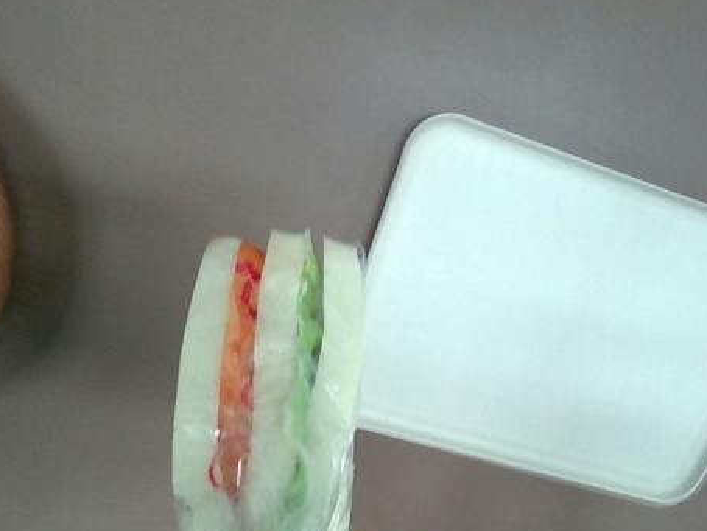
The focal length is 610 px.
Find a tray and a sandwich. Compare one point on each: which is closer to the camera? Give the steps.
Tray: pixel (590, 315), depth ≈ 51.4 cm
Sandwich: pixel (265, 425), depth ≈ 12.5 cm
Comparison: 12.5 < 51.4
Answer: sandwich
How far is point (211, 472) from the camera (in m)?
0.123
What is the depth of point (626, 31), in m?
0.441
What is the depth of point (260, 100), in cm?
44.2
